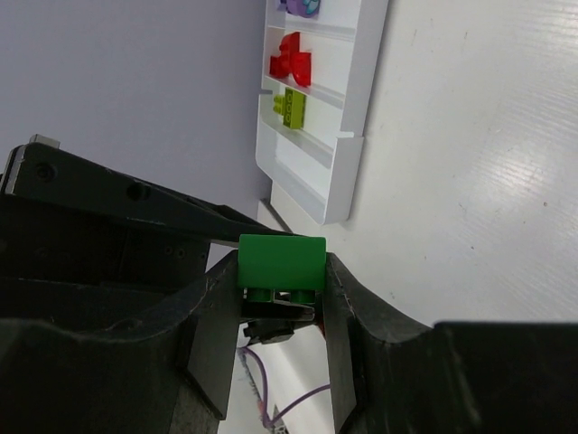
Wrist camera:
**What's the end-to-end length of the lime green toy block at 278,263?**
3.1cm

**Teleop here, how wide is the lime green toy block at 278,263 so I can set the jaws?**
1.9cm

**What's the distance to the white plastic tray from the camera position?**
57.6cm

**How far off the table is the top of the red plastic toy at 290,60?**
2.6cm

